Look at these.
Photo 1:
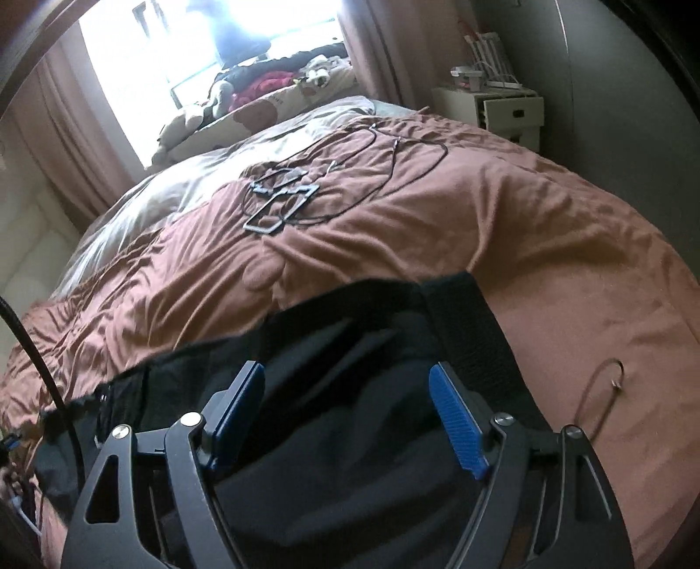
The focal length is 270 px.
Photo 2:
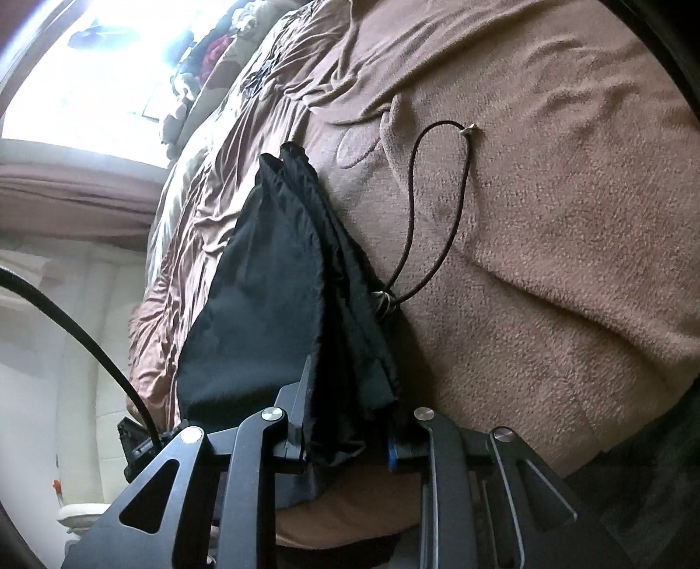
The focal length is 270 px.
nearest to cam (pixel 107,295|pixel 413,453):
Pixel 413,453
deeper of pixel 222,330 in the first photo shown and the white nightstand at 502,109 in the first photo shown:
The white nightstand at 502,109 in the first photo shown
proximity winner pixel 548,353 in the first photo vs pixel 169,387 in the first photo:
Pixel 548,353 in the first photo
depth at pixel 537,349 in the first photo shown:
17.7 cm
